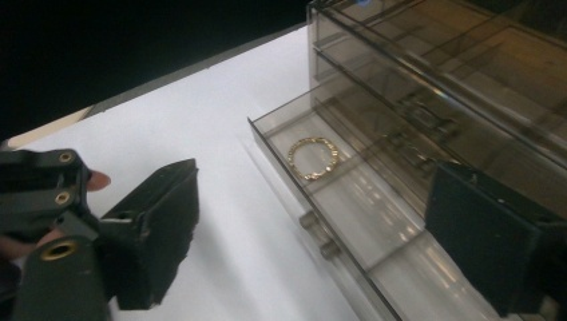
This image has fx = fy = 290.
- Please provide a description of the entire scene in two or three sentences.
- A transparent, smoke-tinted drawer unit stands on a white surface, with one drawer pulled open and a gold-coloured bracelet inside it. The dark jaws of a gripper are visible at the left and right of the view. The background at the upper left is very dark.
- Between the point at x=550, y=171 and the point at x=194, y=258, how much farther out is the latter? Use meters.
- Roughly 0.093 metres farther from the camera.
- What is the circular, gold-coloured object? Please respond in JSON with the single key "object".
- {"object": "bracelet"}
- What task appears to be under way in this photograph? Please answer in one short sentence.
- The gripper appears to be either placing a piece of jewellery in an open drawer or retrieving it.
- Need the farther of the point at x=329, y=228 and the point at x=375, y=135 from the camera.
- The point at x=375, y=135 is further away.
